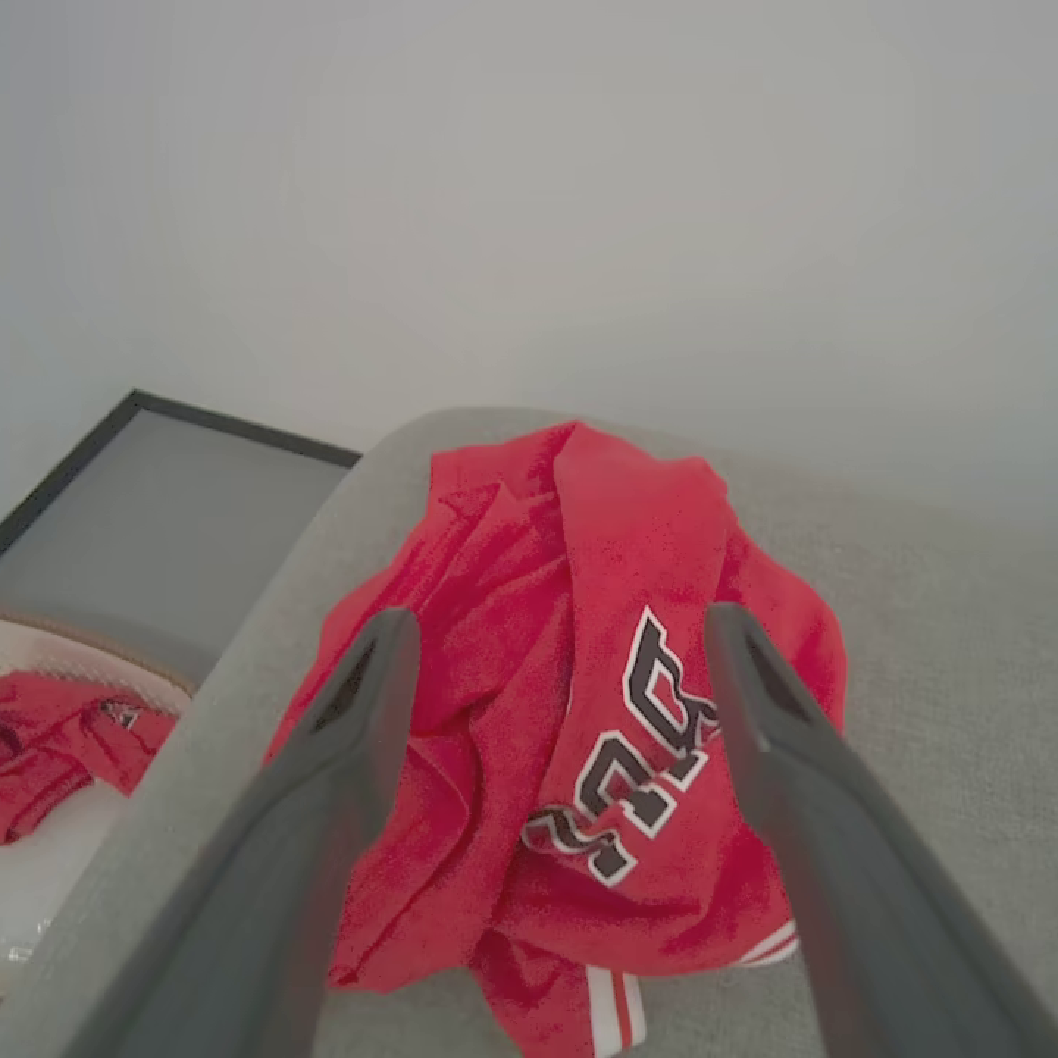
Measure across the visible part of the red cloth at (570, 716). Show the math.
True size ≈ 17.7 cm
Opposite edges: (487, 1000), (648, 456)
Apparent size = sqrt((648 - 487)^2 + (1000 - 456)^2) = 567 px
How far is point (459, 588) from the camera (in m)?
0.23
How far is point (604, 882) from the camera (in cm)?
19.2
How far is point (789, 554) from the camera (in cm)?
34.0
